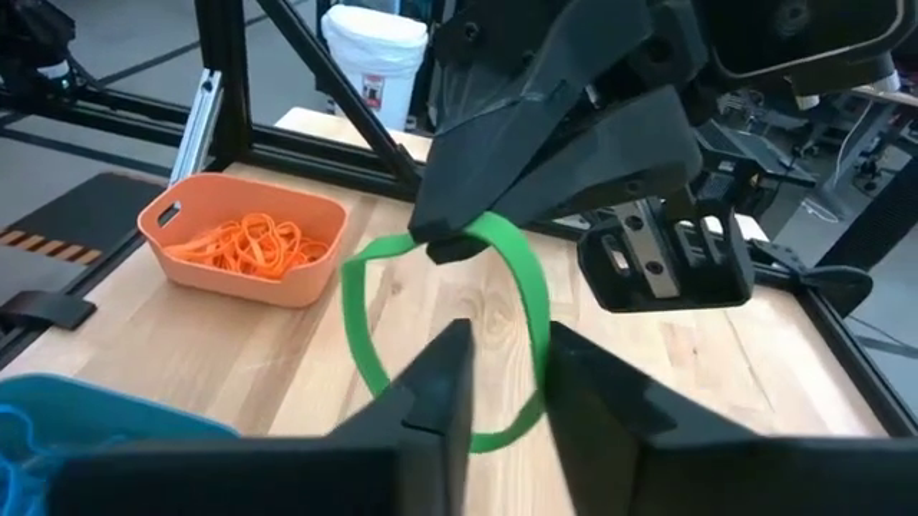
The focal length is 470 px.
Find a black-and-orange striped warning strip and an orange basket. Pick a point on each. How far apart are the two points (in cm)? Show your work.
Black-and-orange striped warning strip: pixel (65, 251), depth ≈ 144.9 cm
Orange basket: pixel (215, 198), depth ≈ 42.8 cm
Gap in the image plane ≈ 101.7 cm
Depth gap = 144.9 - 42.8 = 102.1 cm
Distance = sqrt(gap in the image plane^2 + depth gap^2) = sqrt(101.7^2 + 102.1^2) = 144.1 cm
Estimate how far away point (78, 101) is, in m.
0.567
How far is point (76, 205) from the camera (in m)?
1.621
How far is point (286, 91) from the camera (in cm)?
255.4
